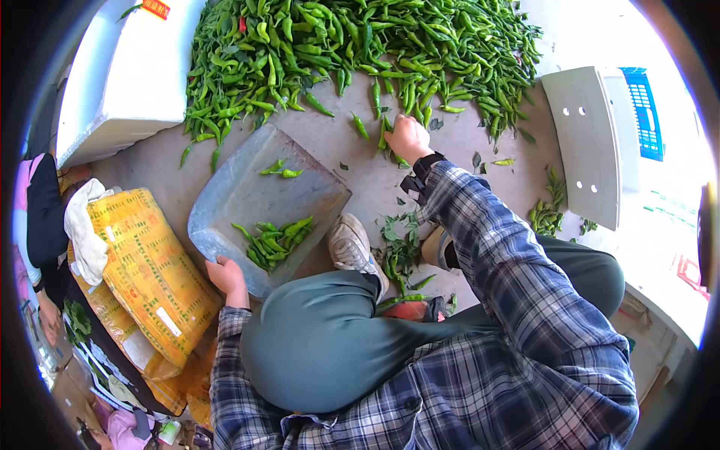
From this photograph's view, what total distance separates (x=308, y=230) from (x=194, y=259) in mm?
375

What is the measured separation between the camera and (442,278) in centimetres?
64.7

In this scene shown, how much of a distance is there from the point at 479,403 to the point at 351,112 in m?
0.55

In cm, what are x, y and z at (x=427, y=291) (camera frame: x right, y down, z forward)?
(18.5, 16.6, 64.7)

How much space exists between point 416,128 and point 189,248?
0.67 meters

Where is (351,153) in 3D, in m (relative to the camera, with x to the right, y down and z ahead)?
(-0.031, -0.187, 0.510)

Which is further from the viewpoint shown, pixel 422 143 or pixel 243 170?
pixel 243 170

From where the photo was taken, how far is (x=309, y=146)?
49.6 centimetres

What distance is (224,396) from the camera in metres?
0.22

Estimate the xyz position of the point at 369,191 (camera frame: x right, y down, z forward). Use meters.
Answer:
(0.013, -0.102, 0.543)

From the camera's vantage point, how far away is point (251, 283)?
48.5cm

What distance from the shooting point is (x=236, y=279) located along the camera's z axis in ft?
1.33

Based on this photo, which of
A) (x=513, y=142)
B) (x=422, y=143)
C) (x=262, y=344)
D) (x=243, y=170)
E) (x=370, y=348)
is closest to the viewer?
(x=262, y=344)

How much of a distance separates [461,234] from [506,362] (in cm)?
17.7

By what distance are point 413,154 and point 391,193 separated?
17.9cm

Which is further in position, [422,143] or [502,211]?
[422,143]

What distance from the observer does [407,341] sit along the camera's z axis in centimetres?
28.1

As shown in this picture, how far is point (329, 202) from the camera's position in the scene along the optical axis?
54.4 cm

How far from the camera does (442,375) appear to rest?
187 mm

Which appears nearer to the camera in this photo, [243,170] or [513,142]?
[243,170]

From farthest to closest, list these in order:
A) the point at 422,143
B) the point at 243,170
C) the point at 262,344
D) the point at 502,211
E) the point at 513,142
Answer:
the point at 513,142 → the point at 243,170 → the point at 422,143 → the point at 502,211 → the point at 262,344

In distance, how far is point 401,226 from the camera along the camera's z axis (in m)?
0.58

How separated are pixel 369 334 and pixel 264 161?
0.45m
